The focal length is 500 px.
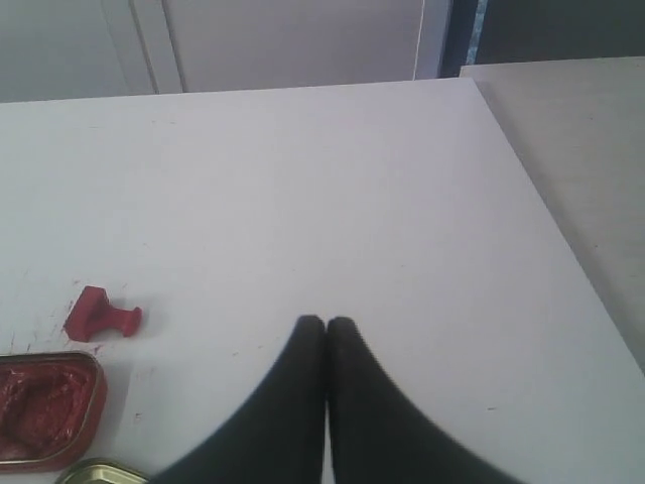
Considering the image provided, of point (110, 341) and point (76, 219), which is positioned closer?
point (110, 341)

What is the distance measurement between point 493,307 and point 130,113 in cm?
52.4

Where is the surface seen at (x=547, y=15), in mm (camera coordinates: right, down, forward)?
(359, -321, 793)

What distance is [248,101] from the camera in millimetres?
699

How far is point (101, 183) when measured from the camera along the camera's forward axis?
576mm

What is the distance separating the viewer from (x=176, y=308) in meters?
0.452

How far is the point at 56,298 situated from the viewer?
0.461 meters

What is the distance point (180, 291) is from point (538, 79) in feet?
1.958

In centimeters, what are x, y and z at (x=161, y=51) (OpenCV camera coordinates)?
(-26.6, -27.8, 83.7)

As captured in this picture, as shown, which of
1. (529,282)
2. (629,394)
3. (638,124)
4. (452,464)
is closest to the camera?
(452,464)

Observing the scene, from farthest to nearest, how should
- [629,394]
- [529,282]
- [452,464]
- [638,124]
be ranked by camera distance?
[638,124] → [529,282] → [629,394] → [452,464]

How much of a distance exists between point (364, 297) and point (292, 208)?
0.459ft

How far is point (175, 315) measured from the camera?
1.468ft

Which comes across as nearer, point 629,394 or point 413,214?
point 629,394

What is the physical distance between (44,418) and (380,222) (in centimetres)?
34.1

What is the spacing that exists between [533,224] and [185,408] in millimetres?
379

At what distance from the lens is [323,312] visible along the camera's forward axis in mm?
106

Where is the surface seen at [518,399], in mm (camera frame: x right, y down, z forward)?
(153, 140, 388)

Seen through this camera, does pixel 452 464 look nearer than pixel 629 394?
Yes

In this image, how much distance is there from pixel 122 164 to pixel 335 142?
260mm

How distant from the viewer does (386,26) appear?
80.7 centimetres

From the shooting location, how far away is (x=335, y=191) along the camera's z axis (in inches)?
22.19

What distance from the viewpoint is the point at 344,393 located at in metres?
0.080
